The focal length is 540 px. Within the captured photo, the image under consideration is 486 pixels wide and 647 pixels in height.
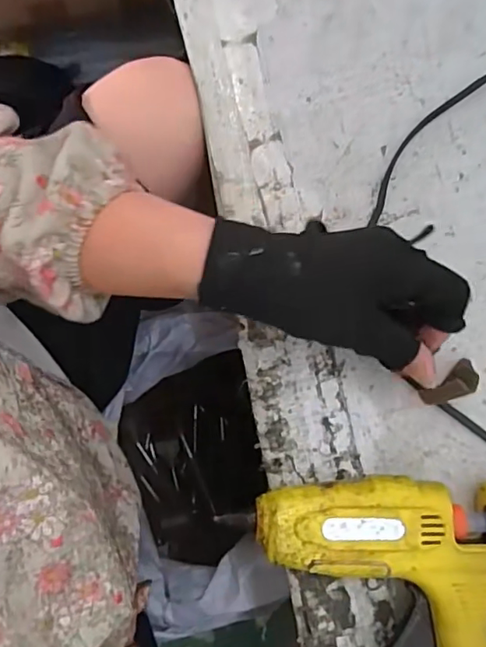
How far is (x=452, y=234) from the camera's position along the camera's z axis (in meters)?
0.355

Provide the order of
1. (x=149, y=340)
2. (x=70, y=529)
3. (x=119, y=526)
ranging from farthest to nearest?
(x=149, y=340)
(x=119, y=526)
(x=70, y=529)

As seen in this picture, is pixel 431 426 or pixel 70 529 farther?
pixel 431 426

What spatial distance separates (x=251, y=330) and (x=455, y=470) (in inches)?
5.97

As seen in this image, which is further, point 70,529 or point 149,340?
point 149,340

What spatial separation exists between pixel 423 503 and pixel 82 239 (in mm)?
230

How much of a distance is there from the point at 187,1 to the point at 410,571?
0.397 m

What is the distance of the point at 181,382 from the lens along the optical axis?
0.668 m

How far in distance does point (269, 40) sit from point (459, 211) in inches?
7.02

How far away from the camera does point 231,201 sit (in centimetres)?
36.1

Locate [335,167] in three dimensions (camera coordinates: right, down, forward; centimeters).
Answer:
(6.3, -10.5, 36.7)

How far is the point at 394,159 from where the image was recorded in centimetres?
36.8

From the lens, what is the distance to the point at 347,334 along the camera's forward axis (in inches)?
11.42

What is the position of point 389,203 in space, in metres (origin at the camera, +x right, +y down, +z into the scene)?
(0.099, -0.080, 0.363)

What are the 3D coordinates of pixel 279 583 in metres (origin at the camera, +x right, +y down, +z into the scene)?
(0.031, 0.219, 0.448)

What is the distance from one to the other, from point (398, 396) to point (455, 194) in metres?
0.143

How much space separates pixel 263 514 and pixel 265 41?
316 millimetres

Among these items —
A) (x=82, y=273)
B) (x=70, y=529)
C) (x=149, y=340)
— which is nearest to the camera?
(x=70, y=529)

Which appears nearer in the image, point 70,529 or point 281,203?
point 70,529

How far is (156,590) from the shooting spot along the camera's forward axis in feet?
1.614

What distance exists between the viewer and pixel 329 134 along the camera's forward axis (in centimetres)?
37.1

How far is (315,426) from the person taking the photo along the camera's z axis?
328 mm

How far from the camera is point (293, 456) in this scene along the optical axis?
1.060ft
